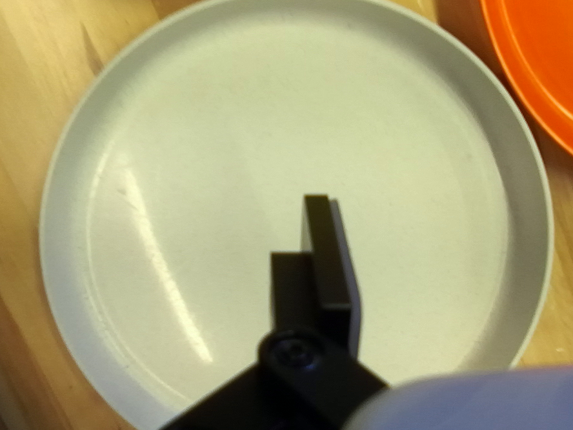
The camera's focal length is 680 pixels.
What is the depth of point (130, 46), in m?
0.319
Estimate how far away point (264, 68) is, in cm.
33.6
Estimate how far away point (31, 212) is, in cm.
36.0
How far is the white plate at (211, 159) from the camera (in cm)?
32.9
